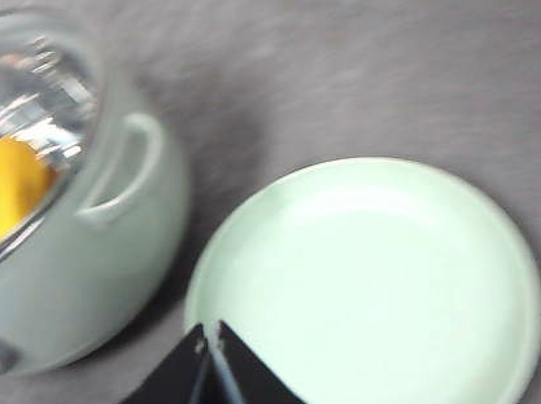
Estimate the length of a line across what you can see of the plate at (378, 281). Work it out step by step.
Real size ~ 19.9 cm
Edge pixels: (247, 200), (524, 387)
Size in the image = sqrt((524 - 247)**2 + (387 - 200)**2) = 334 px
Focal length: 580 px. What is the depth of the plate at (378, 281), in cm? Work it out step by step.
Distance from the camera = focal length * real size / size in the image = 580 * 19.9 / 334 = 34.6 cm
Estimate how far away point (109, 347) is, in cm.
42.3
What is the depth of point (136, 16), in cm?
62.1
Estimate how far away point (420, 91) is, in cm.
42.7
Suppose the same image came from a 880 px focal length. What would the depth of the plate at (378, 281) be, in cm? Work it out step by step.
Distance from the camera = focal length * real size / size in the image = 880 * 19.9 / 334 = 52.4 cm
